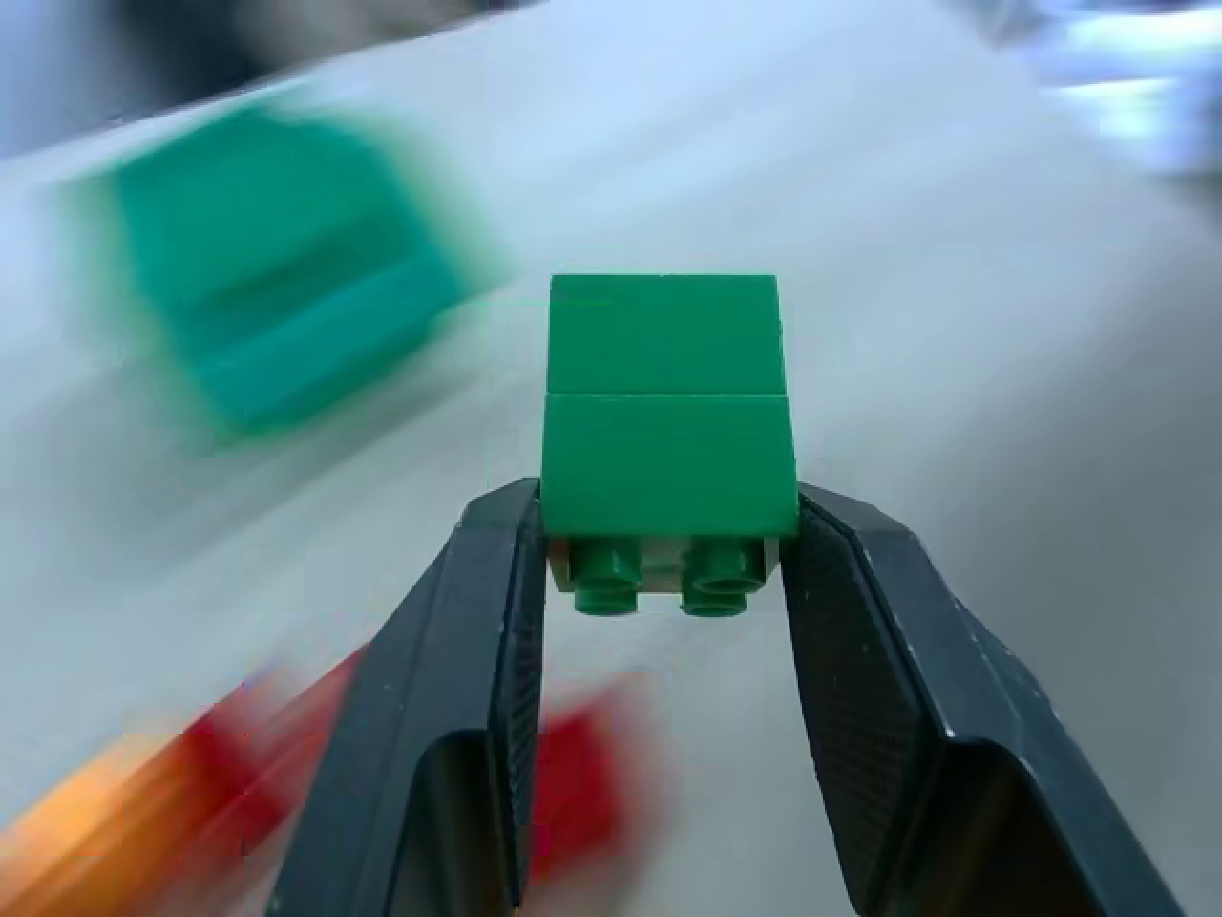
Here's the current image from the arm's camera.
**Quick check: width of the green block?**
about 1.2in

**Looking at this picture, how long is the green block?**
about 1.7in

